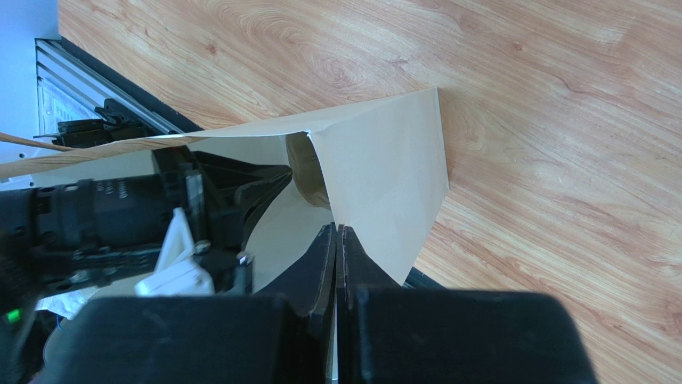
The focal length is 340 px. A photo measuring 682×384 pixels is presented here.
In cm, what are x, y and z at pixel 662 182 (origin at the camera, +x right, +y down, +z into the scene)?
(28.1, -0.7, 29.3)

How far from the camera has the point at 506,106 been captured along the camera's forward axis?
1.081ft

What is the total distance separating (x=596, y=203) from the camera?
1.048 feet

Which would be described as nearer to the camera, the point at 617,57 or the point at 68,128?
the point at 617,57

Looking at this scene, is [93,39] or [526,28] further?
[93,39]

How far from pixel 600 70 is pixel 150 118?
59.4cm

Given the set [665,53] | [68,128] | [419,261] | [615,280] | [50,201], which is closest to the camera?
[50,201]

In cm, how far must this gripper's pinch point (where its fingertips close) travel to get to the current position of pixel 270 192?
11.4

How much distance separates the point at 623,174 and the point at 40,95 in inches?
37.83

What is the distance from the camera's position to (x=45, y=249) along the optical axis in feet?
0.534

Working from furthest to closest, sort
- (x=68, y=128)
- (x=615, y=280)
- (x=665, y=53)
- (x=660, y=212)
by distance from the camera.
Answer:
(x=68, y=128) → (x=615, y=280) → (x=660, y=212) → (x=665, y=53)

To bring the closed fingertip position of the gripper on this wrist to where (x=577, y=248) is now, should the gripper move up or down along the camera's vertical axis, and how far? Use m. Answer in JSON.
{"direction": "down", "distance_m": 0.040}

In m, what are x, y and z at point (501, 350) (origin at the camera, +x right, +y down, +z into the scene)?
(0.015, 0.014, 0.030)

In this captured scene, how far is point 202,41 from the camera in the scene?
0.470 meters

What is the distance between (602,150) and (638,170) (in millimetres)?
32

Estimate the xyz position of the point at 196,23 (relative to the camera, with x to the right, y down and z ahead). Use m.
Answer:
(-0.191, -0.228, 0.466)

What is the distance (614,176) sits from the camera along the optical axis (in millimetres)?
307

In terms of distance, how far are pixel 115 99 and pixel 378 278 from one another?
65.4cm

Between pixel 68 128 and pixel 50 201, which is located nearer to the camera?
pixel 50 201

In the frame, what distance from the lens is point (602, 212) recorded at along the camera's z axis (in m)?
0.319

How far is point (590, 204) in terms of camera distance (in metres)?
0.322

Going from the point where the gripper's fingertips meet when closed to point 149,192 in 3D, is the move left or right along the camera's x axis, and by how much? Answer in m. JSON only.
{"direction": "left", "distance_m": 0.098}

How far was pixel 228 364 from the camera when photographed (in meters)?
0.030

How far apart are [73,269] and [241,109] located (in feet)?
1.121

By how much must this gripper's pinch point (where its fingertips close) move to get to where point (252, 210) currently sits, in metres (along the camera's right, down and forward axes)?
(-0.054, -0.004, 0.076)

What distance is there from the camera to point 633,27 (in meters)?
0.272

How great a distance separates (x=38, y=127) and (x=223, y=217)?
2.690ft
